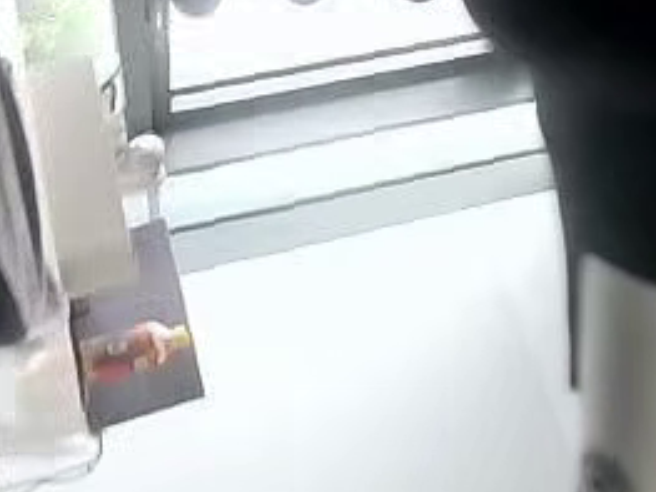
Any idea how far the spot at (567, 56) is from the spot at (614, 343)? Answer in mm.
27 millimeters
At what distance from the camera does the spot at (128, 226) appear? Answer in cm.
92.9 centimeters
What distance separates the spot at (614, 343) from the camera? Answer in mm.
69 millimeters
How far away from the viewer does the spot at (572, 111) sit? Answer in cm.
6.0 centimeters
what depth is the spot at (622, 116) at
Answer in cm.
5.7 centimeters
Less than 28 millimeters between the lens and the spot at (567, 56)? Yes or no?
no
